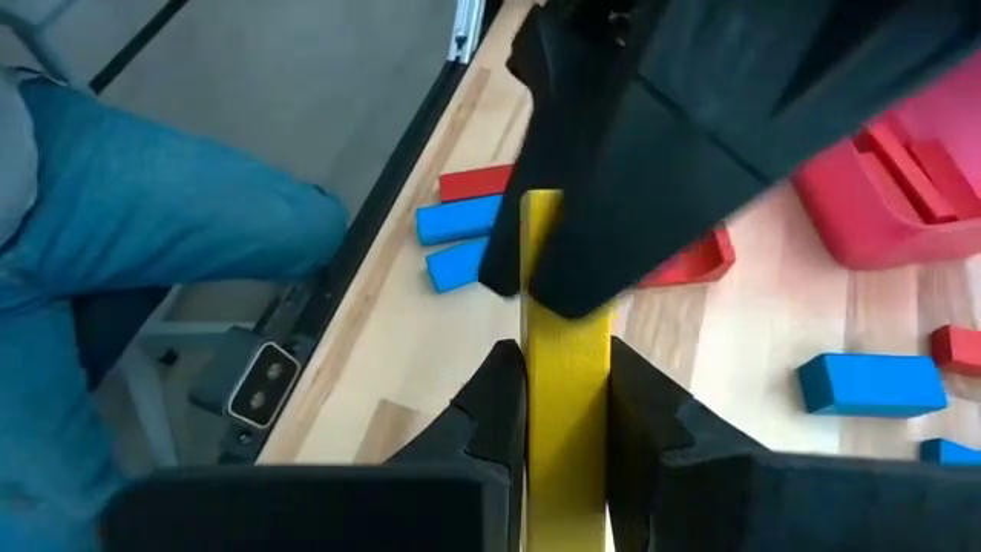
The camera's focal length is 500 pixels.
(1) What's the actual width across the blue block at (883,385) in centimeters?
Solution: 3.5
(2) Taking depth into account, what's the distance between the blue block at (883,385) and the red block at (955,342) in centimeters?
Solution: 7.0
